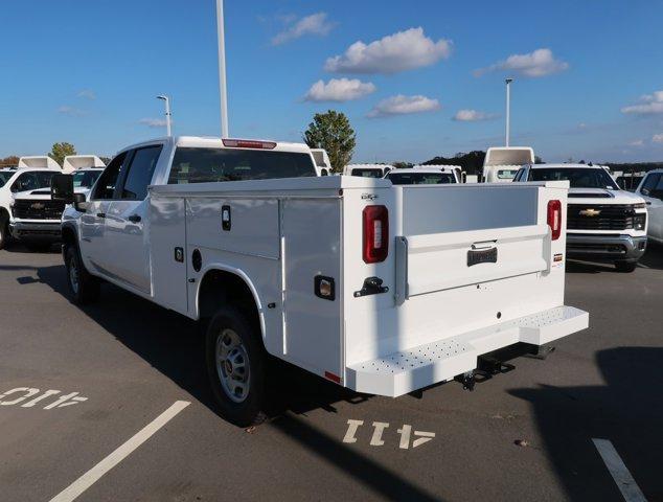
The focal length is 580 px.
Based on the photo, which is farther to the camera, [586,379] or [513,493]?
[586,379]

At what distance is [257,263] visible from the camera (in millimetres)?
3627

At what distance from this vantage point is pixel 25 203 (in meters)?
13.8

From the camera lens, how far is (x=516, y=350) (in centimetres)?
393

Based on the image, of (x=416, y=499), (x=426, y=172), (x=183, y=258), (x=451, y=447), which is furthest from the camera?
(x=426, y=172)

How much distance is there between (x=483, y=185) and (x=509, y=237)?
0.82 m

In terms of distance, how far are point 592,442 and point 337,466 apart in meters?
1.71

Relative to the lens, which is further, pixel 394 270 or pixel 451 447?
pixel 451 447

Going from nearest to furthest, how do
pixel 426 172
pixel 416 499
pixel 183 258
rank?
pixel 416 499
pixel 183 258
pixel 426 172

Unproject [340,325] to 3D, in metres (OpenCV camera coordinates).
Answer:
(0.05, 0.39, 3.04)

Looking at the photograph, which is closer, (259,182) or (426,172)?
(259,182)

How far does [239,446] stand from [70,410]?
5.11 ft

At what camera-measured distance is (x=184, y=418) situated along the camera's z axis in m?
4.28

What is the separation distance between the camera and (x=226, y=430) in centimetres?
409

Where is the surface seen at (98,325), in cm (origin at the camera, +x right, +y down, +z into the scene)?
(-281, 90, 703)

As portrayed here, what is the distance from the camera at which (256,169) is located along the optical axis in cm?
582

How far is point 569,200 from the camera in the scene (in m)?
10.1

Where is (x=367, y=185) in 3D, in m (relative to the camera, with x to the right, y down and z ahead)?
(0.19, -0.34, 3.02)

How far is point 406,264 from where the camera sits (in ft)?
10.5

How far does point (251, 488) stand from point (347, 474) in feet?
1.88

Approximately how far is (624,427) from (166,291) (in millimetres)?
3686

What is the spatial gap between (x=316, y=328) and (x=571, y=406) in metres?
2.41

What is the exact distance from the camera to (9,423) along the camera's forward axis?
428cm
